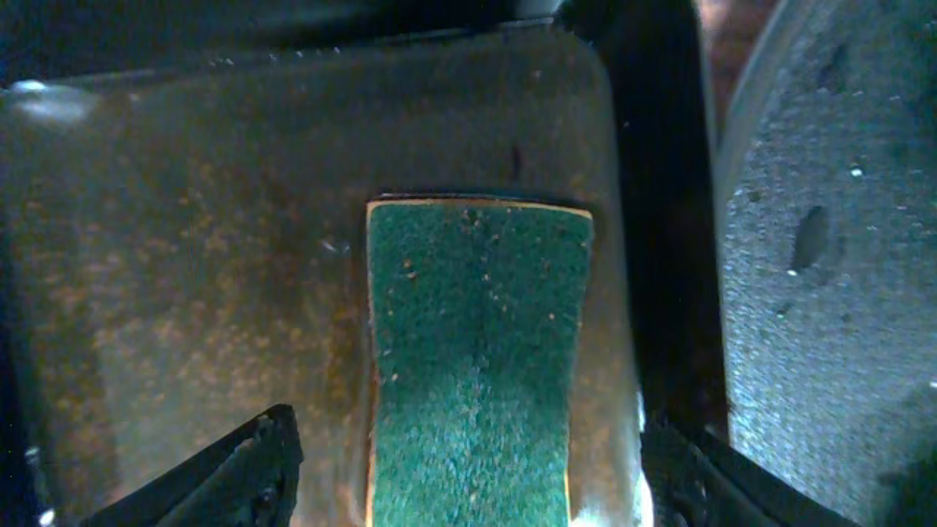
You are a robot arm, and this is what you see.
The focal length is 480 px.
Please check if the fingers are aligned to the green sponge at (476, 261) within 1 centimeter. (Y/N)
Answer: N
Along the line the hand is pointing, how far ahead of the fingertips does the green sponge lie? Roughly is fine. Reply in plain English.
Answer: Only counting the approach direction, the green sponge is forward of the fingertip plane by 3 centimeters.
